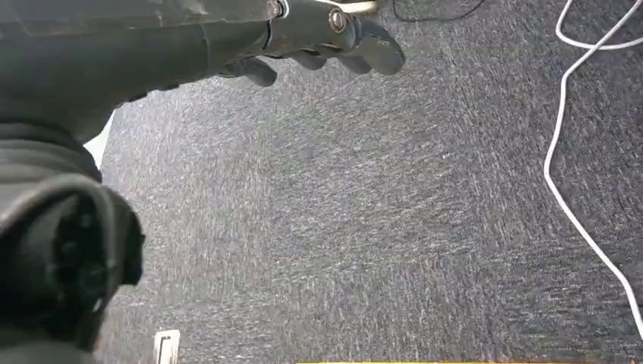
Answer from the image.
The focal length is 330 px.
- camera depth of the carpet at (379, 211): 0.63m
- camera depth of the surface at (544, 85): 0.56m
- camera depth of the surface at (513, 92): 0.59m
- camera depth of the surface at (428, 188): 0.60m
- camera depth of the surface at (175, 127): 1.11m
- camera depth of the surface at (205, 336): 0.79m
